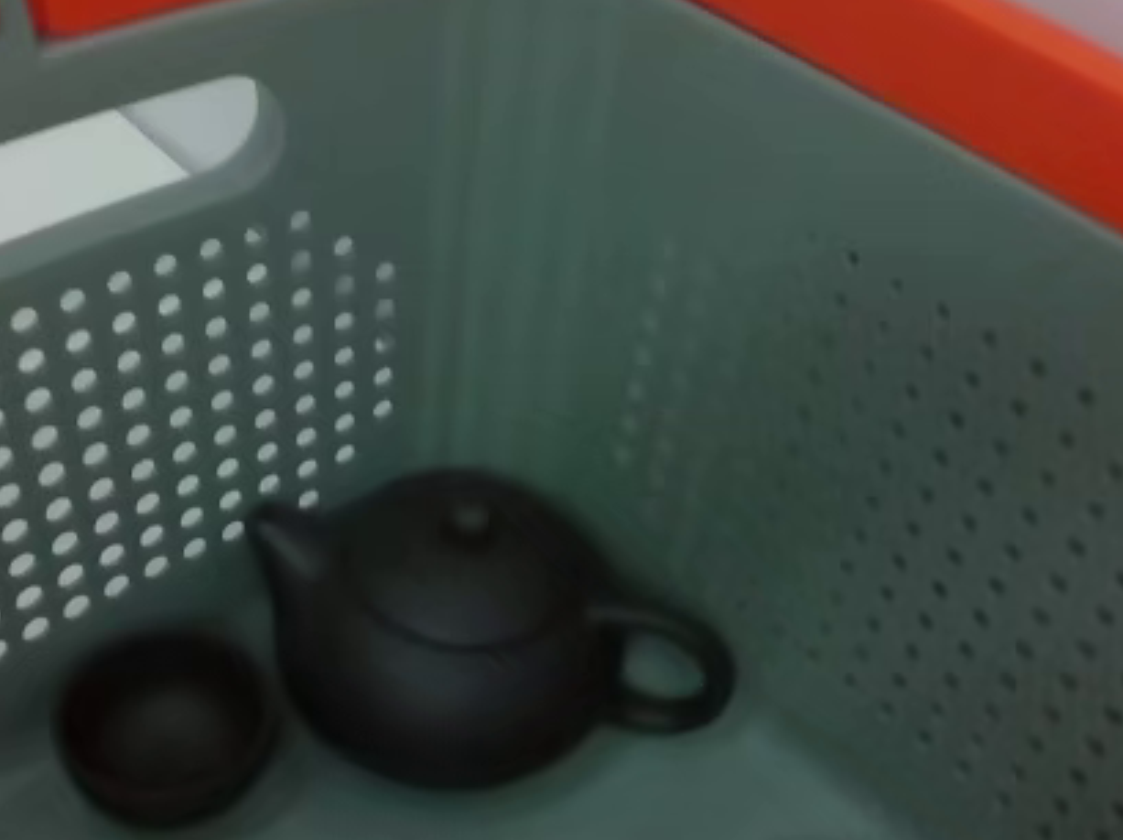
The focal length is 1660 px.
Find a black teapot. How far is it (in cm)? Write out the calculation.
Location: (454, 624)
Opposite edges: (462, 471), (530, 769)
Span in pixels = √((530 - 462)² + (769 - 471)²) = 306 px
Real span ≈ 7.2 cm
Distance from the camera = focal length · real span / span in pixels = 1660 · 7.2 / 306 = 39.1 cm
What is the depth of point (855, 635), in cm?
36.2
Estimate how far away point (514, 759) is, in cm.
36.6
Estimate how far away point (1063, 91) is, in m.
0.274
